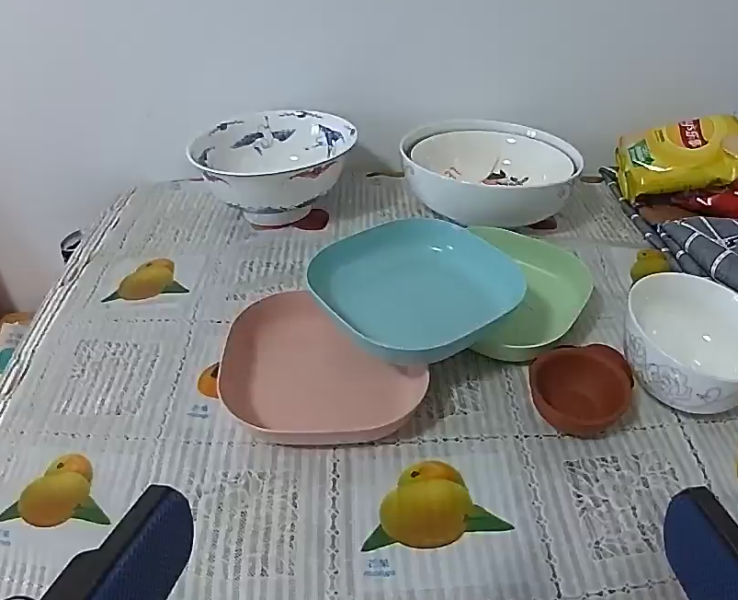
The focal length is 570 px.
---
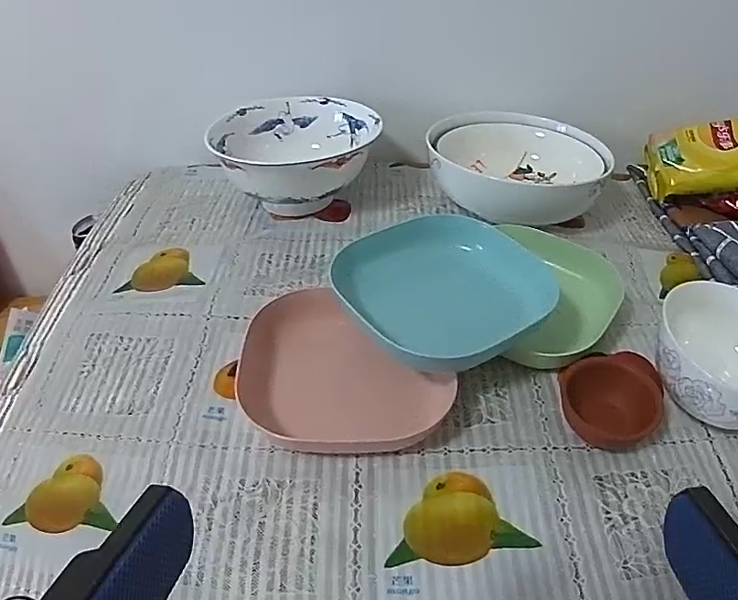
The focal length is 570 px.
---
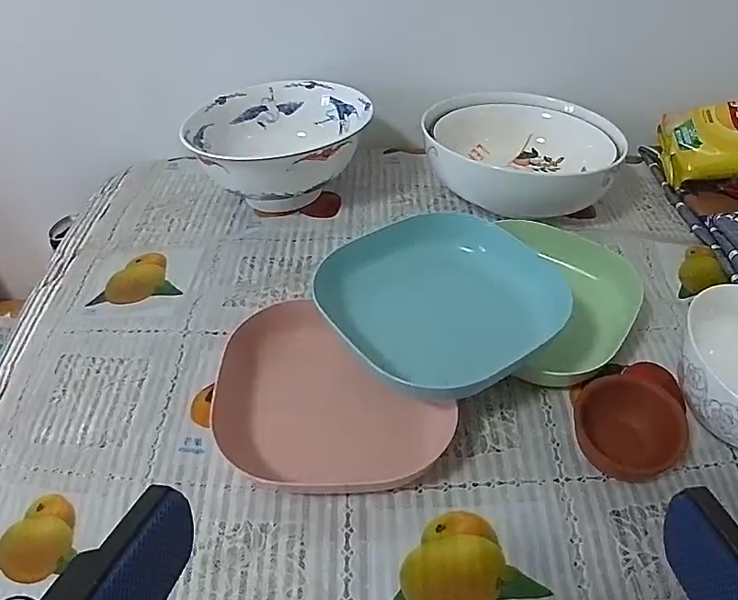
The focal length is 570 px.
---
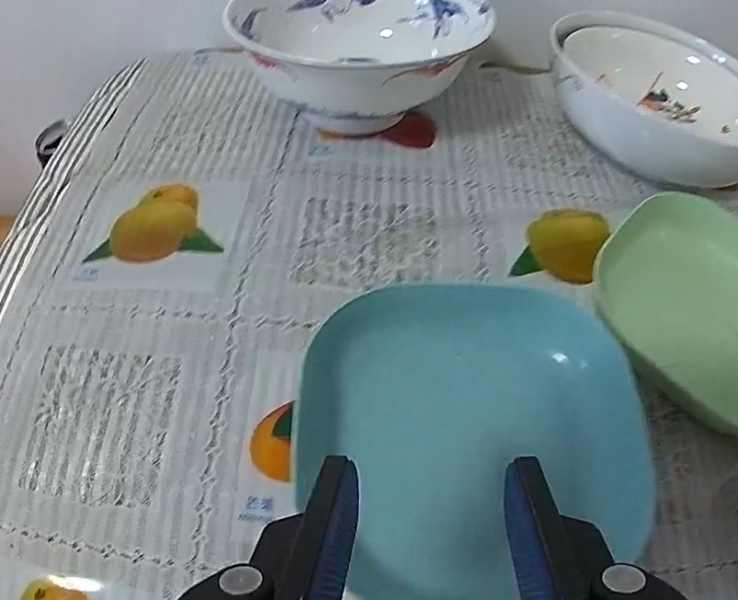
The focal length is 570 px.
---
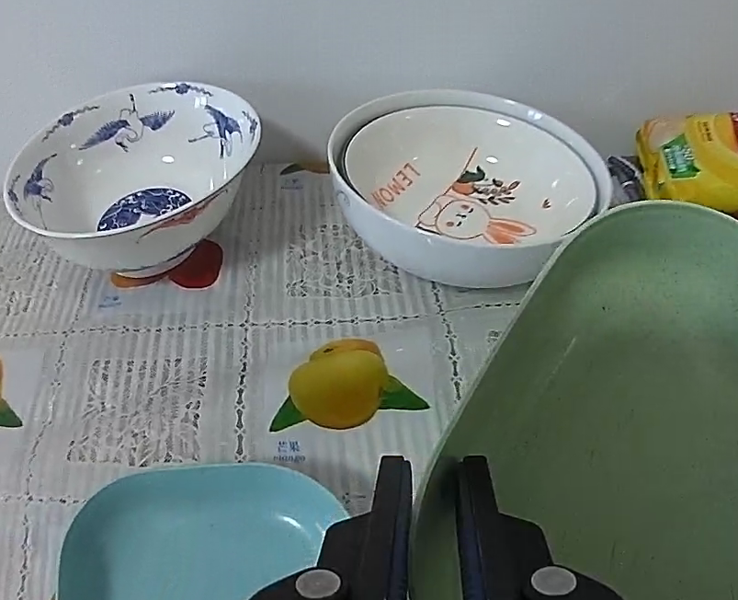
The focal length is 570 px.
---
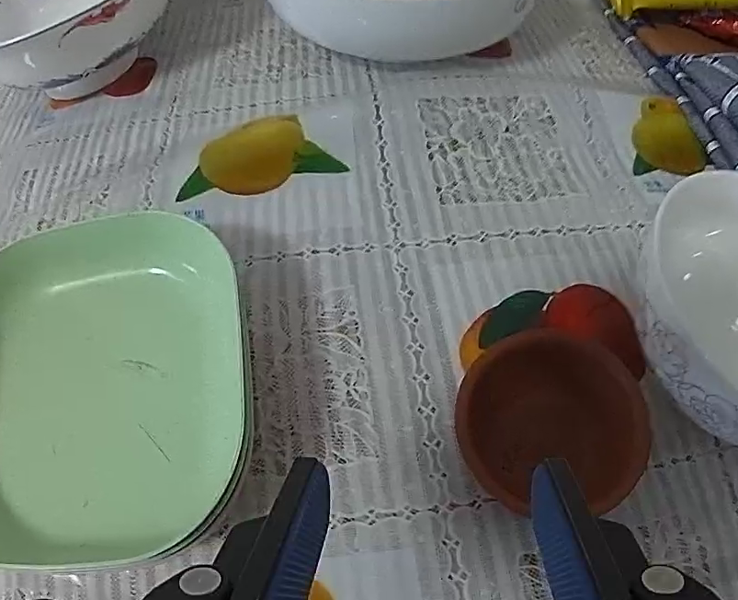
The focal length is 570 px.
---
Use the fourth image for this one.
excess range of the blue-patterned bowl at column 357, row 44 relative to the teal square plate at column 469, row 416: 0.17 meters
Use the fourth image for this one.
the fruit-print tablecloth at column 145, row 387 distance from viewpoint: 0.25 meters
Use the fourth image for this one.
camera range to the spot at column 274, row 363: 0.26 meters
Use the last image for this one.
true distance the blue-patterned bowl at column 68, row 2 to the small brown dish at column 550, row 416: 0.45 meters
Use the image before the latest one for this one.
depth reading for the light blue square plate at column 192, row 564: 0.23 meters
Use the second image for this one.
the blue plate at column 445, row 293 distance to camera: 0.41 meters
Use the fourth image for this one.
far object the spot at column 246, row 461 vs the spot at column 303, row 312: The spot at column 303, row 312
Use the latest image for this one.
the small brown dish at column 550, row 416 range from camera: 0.20 meters
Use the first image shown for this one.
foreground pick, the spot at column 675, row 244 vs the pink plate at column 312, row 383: The pink plate at column 312, row 383
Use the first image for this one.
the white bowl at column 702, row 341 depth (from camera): 0.39 meters
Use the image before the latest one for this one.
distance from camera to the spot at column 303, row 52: 0.42 meters
